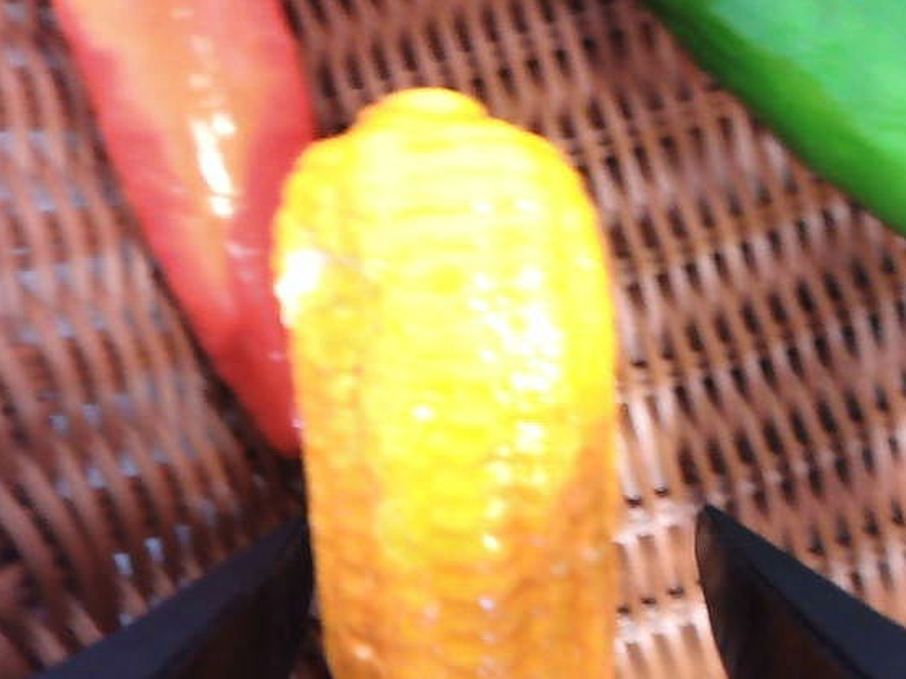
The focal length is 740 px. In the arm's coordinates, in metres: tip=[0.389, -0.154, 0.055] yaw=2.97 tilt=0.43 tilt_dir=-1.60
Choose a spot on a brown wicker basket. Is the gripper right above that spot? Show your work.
Brown wicker basket: pixel (822, 374)
Going straight down, the gripper lands at: (515, 530)
Gap right in the image ≈ 0.056 m
Gap up in the image ≈ 0.026 m
Image right, in the arm's axes = (cos(yaw), sin(yaw)) = (cos(2.97), sin(2.97)) = (-0.985, 0.171)
Image up, in the arm's axes = (-sin(yaw), cos(yaw)) = (-0.171, -0.985)
Move = gap right × image right + gap up × image up = 0.056 × (-0.985, 0.171) + 0.026 × (-0.171, -0.985) = (-0.060, -0.016) m
New position = tip + move = (0.389, -0.154) + (-0.060, -0.016) = (0.329, -0.170) m
Distance to move = √((-0.060)² + (-0.016)²) = 0.062 m
Lined up (within 0.02 m)? 0.062 ≥ 0.02, so no
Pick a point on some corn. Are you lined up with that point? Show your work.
Corn: pixel (443, 283)
Going straight down, the gripper lands at: (515, 530)
Gap right in the image ≈ -0.007 m
Gap up in the image ≈ 0.035 m
Image right, in the arm's axes = (cos(yaw), sin(yaw)) = (cos(2.97), sin(2.97)) = (-0.985, 0.171)
Image up, in the arm's axes = (-sin(yaw), cos(yaw)) = (-0.171, -0.985)
Move = gap right × image right + gap up × image up = -0.007 × (-0.985, 0.171) + 0.035 × (-0.171, -0.985) = (0.001, -0.036) m
New position = tip + move = (0.389, -0.154) + (0.001, -0.036) = (0.390, -0.190) m
Distance to move = √(0.001² + (-0.036)²) = 0.036 m
Lined up (within 0.02 m)? 0.036 ≥ 0.02, so no
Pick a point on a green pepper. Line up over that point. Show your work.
Green pepper: pixel (875, 63)
Going straight down, the gripper lands at: (515, 530)
Gap right in the image ≈ 0.054 m
Gap up in the image ≈ 0.070 m
Image right, in the arm's axes = (cos(yaw), sin(yaw)) = (cos(2.97), sin(2.97)) = (-0.985, 0.171)
Image up, in the arm's axes = (-sin(yaw), cos(yaw)) = (-0.171, -0.985)
Move = gap right × image right + gap up × image up = 0.054 × (-0.985, 0.171) + 0.070 × (-0.171, -0.985) = (-0.065, -0.060) m
New position = tip + move = (0.389, -0.154) + (-0.065, -0.060) = (0.324, -0.214) m
Distance to move = √((-0.065)² + (-0.060)²) = 0.088 m
Lined up already (within 0.02 m)? 0.088 ≥ 0.02, so no
